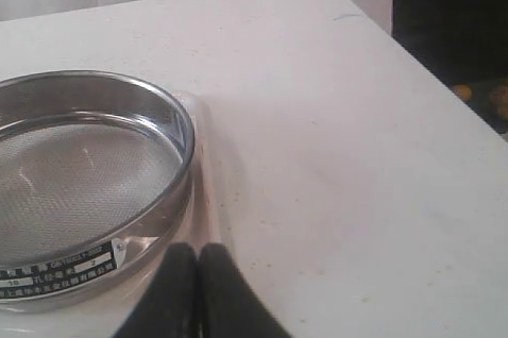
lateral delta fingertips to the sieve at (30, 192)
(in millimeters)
117 millimeters left, more or less.

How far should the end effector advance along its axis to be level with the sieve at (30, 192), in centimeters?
That'd be 25.7 centimeters.

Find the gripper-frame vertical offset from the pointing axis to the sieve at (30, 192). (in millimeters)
Go 96 millimeters down.

